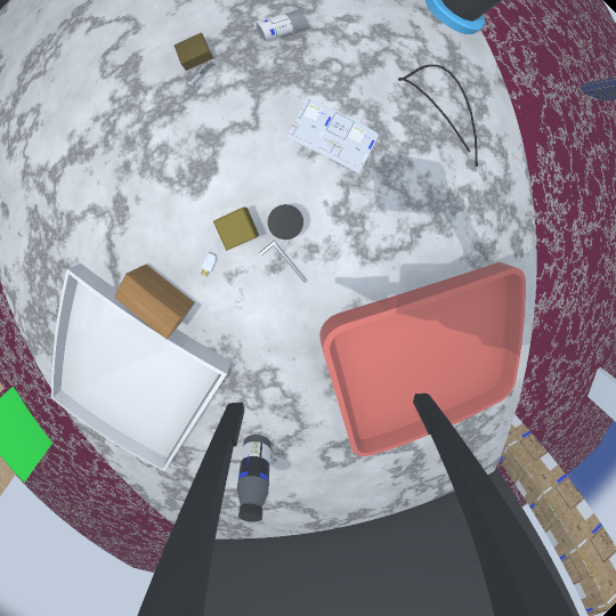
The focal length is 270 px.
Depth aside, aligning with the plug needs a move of 4.3 inches to the left and 0.3 inches up.
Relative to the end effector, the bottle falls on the left.
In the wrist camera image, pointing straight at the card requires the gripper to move up.
